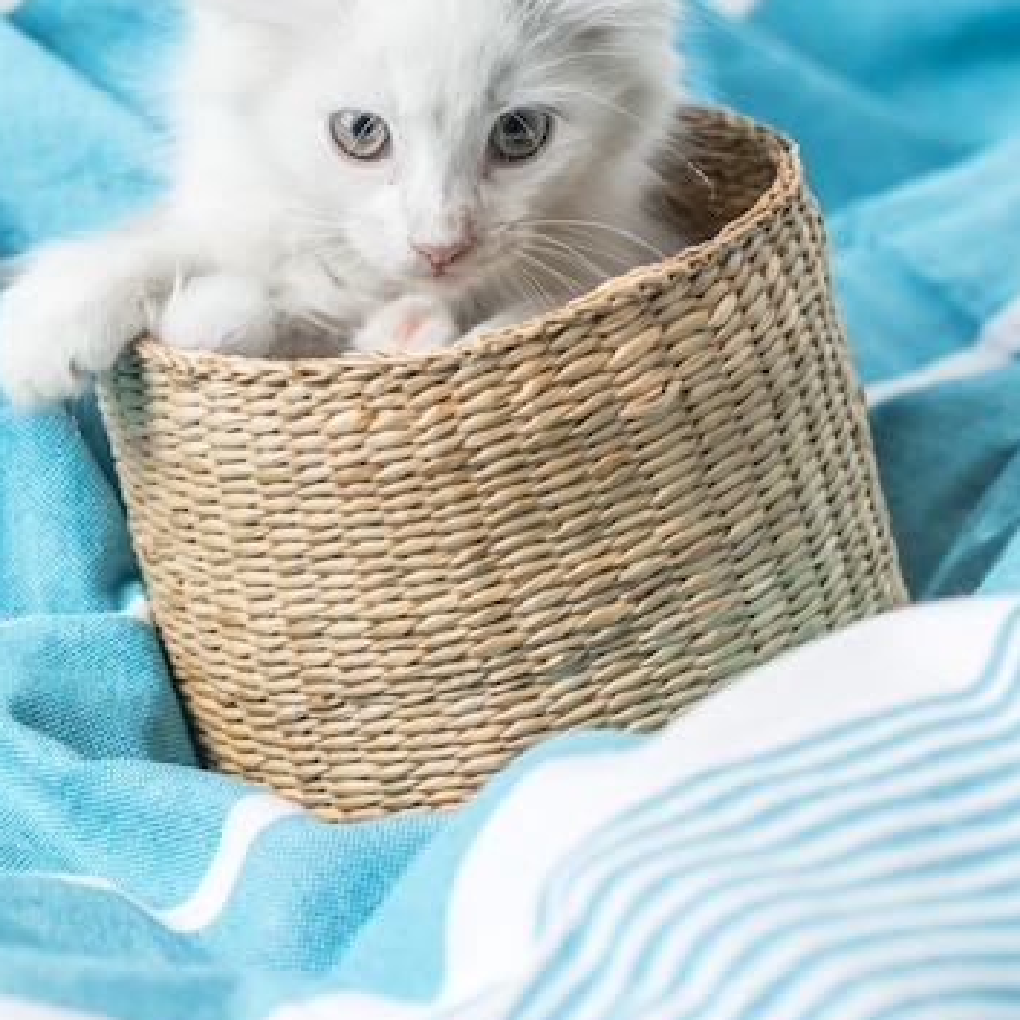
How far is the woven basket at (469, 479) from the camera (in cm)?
71.3
